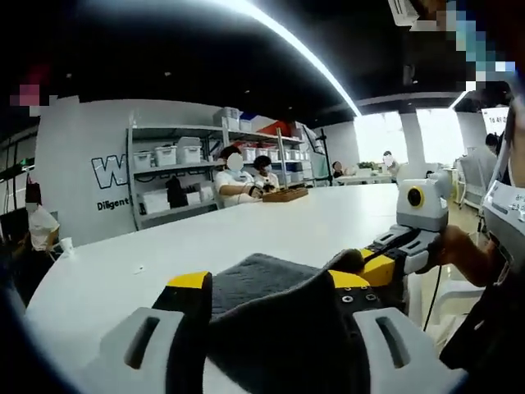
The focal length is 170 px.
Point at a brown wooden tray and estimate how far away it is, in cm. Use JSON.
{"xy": [285, 196], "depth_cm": 126.5}
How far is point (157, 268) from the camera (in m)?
0.385
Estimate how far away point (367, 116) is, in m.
4.776
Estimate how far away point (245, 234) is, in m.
0.633
